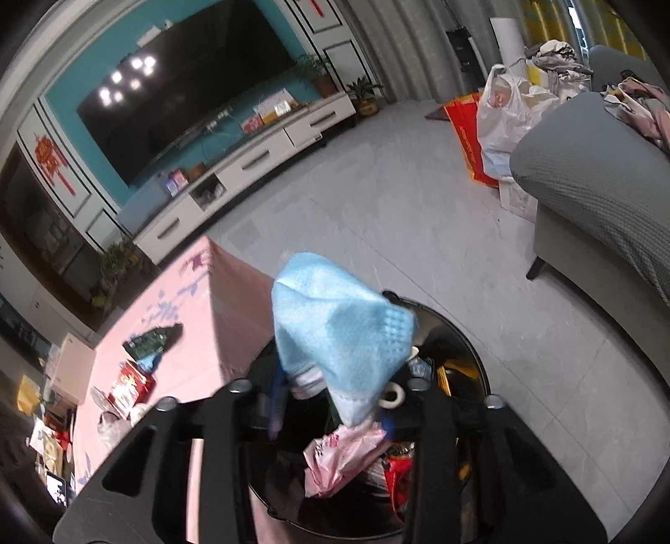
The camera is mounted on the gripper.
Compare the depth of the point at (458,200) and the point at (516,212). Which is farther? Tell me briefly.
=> Farther: the point at (458,200)
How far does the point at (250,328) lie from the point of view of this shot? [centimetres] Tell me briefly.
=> 41.8 centimetres or so.
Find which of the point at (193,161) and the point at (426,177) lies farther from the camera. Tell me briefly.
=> The point at (193,161), by depth.
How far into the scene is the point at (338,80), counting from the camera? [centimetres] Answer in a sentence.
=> The point at (338,80) sits about 179.6 centimetres away.
